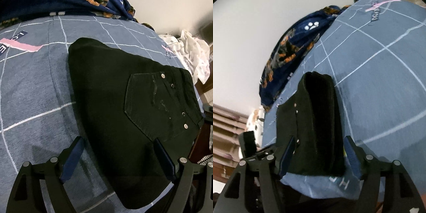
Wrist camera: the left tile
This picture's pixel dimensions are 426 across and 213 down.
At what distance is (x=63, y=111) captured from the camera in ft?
0.404

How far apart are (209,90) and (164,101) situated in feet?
13.827

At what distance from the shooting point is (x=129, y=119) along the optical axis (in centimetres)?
12.1

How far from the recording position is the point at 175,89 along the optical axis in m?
0.180

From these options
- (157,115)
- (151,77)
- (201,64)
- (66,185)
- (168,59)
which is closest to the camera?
(66,185)

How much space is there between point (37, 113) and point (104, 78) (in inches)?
3.63

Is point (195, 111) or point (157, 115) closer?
point (157, 115)

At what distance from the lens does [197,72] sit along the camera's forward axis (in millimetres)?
636

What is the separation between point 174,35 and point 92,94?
1.214 meters

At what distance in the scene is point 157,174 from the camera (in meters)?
0.098

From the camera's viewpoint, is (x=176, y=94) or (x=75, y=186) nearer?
(x=75, y=186)

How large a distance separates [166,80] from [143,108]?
9.5 cm

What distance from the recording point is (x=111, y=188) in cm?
10.3

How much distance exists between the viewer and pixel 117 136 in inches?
4.23

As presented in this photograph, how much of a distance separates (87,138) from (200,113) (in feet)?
0.842

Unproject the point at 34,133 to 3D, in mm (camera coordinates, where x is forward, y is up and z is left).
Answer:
(98, -29, 83)

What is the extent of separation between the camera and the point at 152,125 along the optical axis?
0.422ft

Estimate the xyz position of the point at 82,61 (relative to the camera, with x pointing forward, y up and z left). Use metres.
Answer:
(0.126, 0.057, 0.032)

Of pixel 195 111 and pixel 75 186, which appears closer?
pixel 75 186

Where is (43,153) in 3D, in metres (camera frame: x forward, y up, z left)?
(0.094, -0.050, 0.070)

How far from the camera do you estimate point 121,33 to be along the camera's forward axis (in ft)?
0.931

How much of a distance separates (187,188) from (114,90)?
0.121 meters

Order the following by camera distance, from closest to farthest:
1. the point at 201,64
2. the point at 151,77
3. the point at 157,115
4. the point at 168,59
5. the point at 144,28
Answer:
the point at 157,115
the point at 151,77
the point at 168,59
the point at 144,28
the point at 201,64
